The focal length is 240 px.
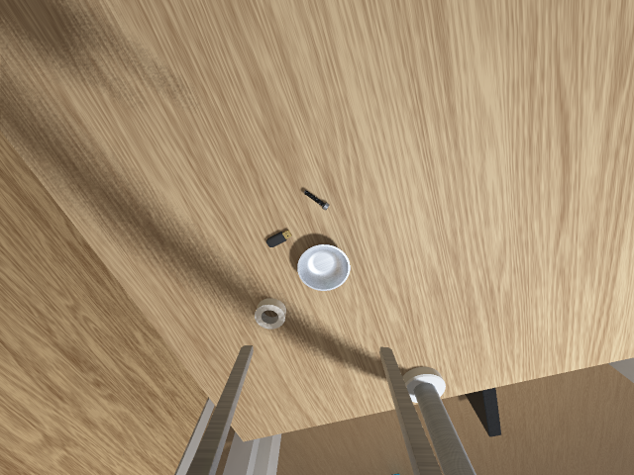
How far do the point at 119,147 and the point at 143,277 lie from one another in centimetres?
22.4

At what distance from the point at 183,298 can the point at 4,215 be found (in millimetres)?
393

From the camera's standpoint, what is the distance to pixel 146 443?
0.577m

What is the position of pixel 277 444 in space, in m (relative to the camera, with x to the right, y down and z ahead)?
(-0.294, 1.557, 1.786)

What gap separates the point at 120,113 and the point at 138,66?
6.8cm

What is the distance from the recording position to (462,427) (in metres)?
1.859

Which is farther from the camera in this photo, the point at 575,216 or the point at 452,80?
the point at 575,216

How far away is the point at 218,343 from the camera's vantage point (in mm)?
493

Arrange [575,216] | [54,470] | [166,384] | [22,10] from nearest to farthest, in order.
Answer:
[22,10], [575,216], [54,470], [166,384]

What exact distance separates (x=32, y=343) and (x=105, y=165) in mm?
384

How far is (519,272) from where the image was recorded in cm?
42.2

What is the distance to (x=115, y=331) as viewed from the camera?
0.592m

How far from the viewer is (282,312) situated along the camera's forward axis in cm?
43.8

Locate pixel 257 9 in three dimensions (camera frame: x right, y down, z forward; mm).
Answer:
(-73, -279, 291)

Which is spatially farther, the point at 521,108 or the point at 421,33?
the point at 521,108

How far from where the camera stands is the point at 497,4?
11.27 inches

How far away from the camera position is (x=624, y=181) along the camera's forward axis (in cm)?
36.2
